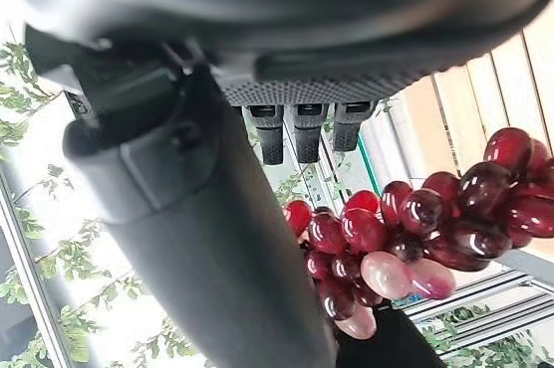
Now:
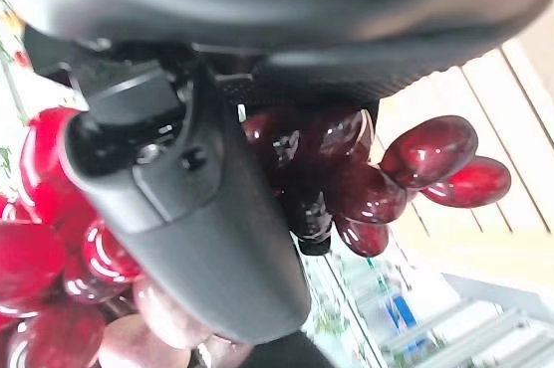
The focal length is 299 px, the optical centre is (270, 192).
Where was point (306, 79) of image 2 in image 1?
on the gripper
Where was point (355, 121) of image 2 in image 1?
moved
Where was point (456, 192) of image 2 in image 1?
moved
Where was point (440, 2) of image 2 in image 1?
on the gripper
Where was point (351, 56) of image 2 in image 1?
on the gripper
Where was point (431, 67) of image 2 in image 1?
on the gripper
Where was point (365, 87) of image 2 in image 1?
on the gripper
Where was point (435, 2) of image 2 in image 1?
on the gripper
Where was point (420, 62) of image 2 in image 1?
on the gripper
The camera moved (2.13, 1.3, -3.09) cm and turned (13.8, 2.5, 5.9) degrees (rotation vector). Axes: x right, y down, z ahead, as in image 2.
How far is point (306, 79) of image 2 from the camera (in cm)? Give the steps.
Match in image 1: it moves with the camera, so can't triangulate
Depth ≈ 6.3 cm
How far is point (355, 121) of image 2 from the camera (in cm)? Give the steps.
Match in image 1: it moved, so can't triangulate
Depth ≈ 8.3 cm
